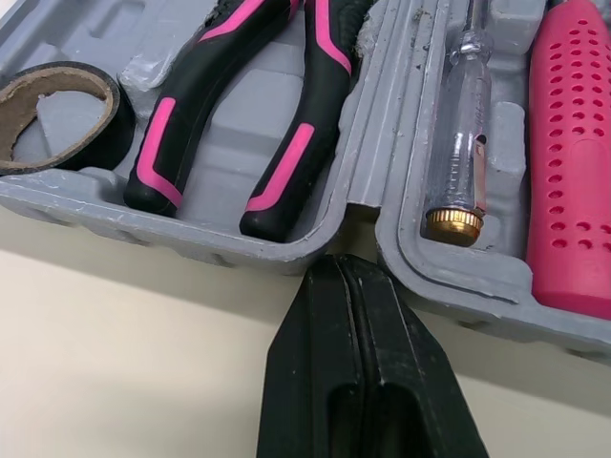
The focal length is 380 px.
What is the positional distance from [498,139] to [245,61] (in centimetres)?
8.1

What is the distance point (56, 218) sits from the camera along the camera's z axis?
10.1 cm

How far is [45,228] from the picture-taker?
106 mm

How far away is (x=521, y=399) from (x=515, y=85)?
9.1 centimetres

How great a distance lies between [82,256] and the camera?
0.337ft

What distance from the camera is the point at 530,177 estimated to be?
103 millimetres

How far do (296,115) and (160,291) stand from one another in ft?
0.193

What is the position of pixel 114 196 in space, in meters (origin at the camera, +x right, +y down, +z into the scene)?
(-0.050, -0.009, 0.095)

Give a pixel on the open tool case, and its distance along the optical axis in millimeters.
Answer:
[382, 143], 93 millimeters

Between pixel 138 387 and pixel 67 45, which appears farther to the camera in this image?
pixel 67 45

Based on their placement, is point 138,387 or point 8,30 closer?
point 138,387

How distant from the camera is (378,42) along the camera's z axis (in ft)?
0.361

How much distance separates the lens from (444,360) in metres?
0.065

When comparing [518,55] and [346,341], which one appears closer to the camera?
[346,341]

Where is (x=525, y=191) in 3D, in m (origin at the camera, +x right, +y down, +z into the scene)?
(0.059, -0.011, 0.101)

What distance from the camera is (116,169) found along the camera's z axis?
11.0 centimetres

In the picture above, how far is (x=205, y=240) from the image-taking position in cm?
8.3
